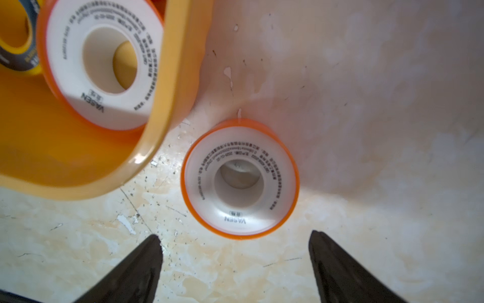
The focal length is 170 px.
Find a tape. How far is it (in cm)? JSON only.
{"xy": [241, 175], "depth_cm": 12.8}
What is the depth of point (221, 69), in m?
0.11
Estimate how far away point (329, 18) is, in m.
0.10
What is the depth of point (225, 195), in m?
0.12
